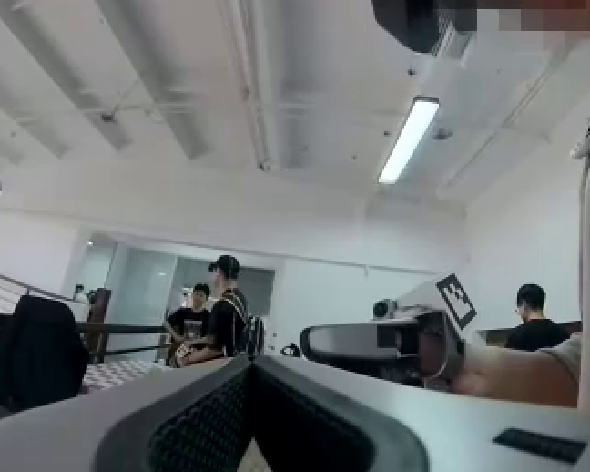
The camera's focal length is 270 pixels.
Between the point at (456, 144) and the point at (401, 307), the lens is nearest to the point at (401, 307).
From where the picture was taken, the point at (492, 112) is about 2.4 m away.
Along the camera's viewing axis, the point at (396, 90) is 2.5 m out.
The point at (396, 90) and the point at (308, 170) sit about 1.8 m from each other.
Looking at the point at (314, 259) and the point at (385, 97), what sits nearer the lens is the point at (385, 97).
